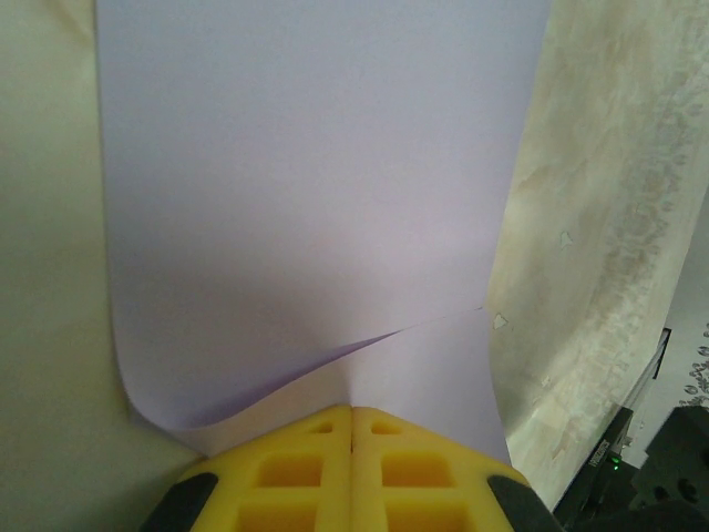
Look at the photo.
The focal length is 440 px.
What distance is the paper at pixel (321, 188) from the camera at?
7.3 centimeters
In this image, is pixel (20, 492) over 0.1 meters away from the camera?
no
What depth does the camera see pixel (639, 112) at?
19.8 centimeters
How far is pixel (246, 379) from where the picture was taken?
7.2 centimeters
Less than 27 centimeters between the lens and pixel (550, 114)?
yes
